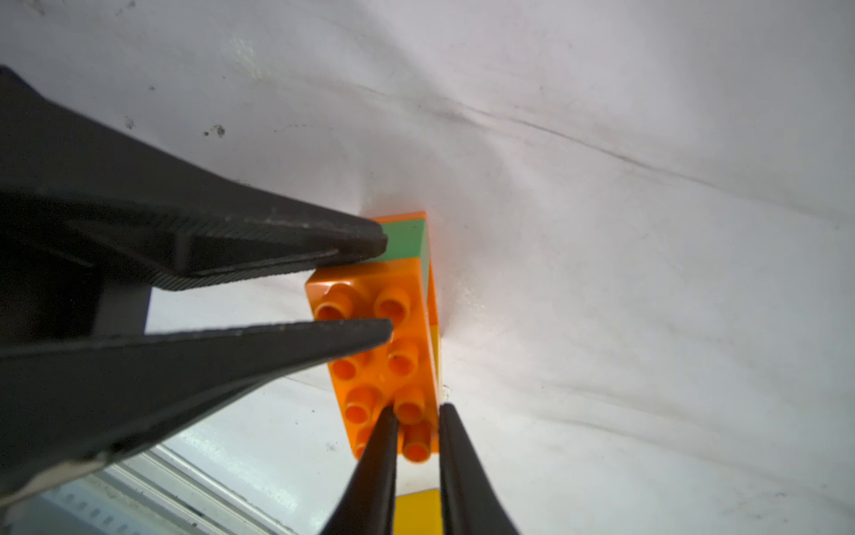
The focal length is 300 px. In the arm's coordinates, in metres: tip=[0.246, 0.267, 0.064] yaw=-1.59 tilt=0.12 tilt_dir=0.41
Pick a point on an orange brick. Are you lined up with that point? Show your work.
Orange brick: pixel (408, 357)
Where the gripper would land: (419, 427)
Offset right in the picture: about -0.003 m
Offset up in the picture: about 0.029 m
Picture right, in the arm's axes = (cos(yaw), sin(yaw)) = (cos(-1.59), sin(-1.59)) = (-0.019, -1.000)
Picture up, in the arm's axes = (-sin(yaw), cos(yaw)) = (1.000, -0.019)
Move = offset right * picture right + offset up * picture up = -0.003 * (-0.019, -1.000) + 0.029 * (1.000, -0.019) = (0.029, 0.002) m
Goal = tip + move = (0.246, 0.267) + (0.029, 0.002) = (0.275, 0.269) m
Distance to move = sqrt(0.029^2 + 0.002^2) = 0.029 m
Lined up (within 0.02 m)? 0.029 >= 0.02, so no
